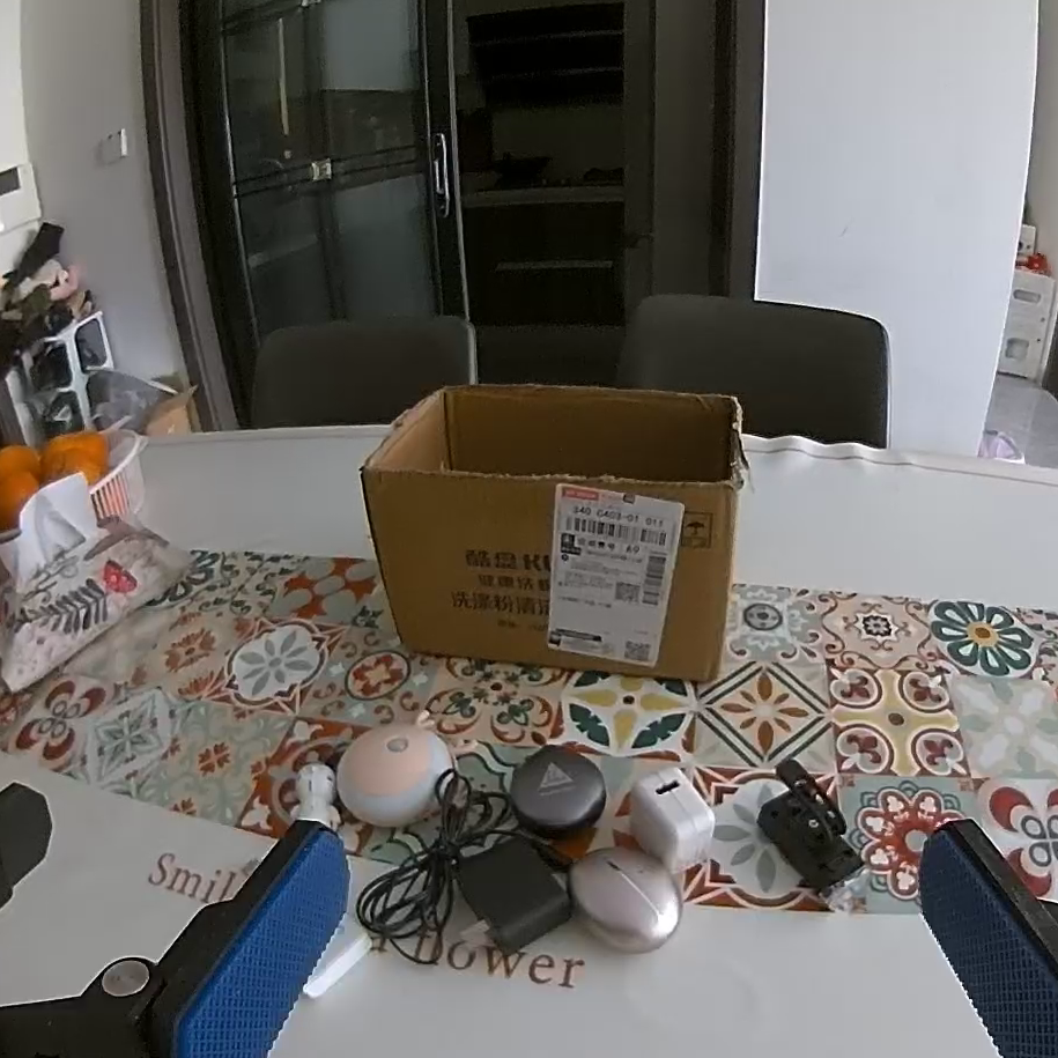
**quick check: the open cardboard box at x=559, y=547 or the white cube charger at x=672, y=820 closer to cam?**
white cube charger

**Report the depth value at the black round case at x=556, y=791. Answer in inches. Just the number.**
15.1

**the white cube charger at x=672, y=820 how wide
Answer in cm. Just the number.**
5.4

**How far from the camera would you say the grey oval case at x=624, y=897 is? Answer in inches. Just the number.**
13.0

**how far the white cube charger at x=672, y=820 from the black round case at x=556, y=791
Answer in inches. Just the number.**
2.8

